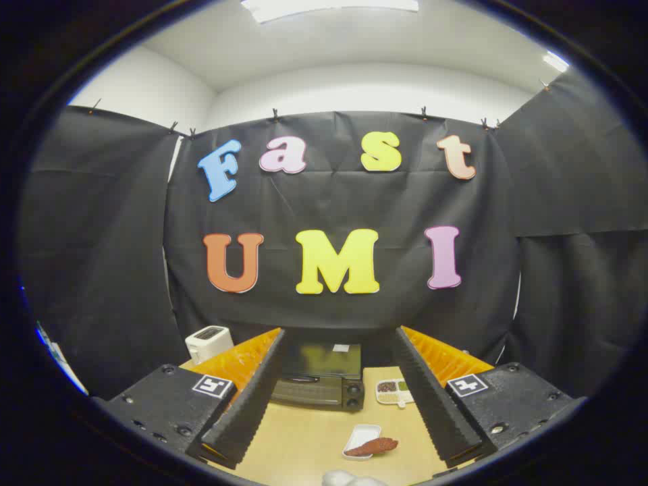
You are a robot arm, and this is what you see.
Q1. Which is closer to where the photo was taken from, the white toaster near (207, 342) or the divided dish near (395, 391)? Return JSON.
A1. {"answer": "divided dish"}

Q2. How far would I have to move to get from the divided dish near (395, 391) to the toaster oven near (320, 376) in a straight line, in mm? Roughly is fine. Return JSON.
A2. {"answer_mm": 314}

Q3. Estimate depth: the spot at (295, 279). In mm, please. Roughly is fine. Return JSON.
A3. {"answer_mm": 918}

Q4. What's the camera's distance to the toaster oven near (320, 376), in mm? Roughly is fine. Return JSON.
A4. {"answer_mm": 469}

Q5. Say how far the spot at (504, 133) is from the white toaster near (207, 342). In mm, please. Roughly is fine. Return JSON.
A5. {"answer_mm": 1879}

Q6. Estimate the camera's range to the spot at (472, 362). In mm, please. Roughly is fine. Return JSON.
A6. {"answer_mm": 75}

